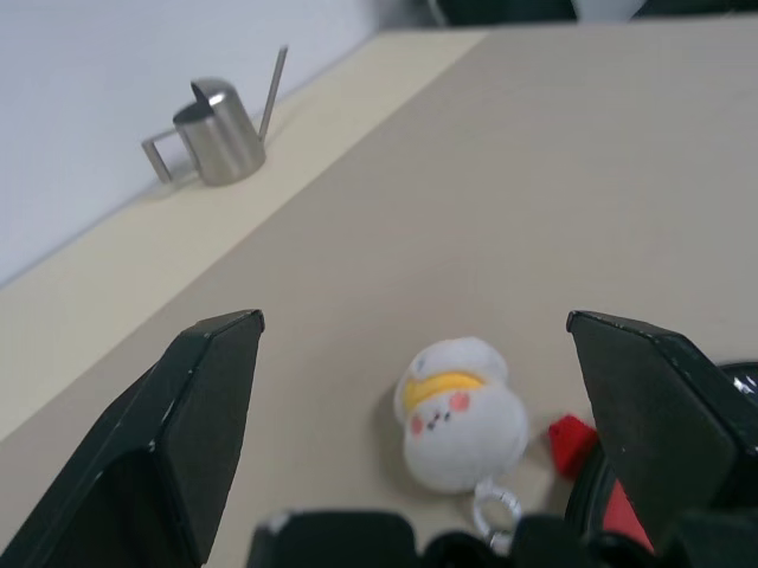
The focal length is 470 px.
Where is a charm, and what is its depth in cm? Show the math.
Pixel: (461, 414)
Endpoints: (404, 458), (527, 433)
Span in pixels = √((527 − 404)² + (458 − 433)²) = 126 px
Real span ≈ 5.5 cm
Depth = focal length × real span / span in pixels = 470 × 5.5 / 126 = 20.5 cm
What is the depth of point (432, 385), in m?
0.220
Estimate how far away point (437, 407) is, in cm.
20.5
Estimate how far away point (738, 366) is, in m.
0.212
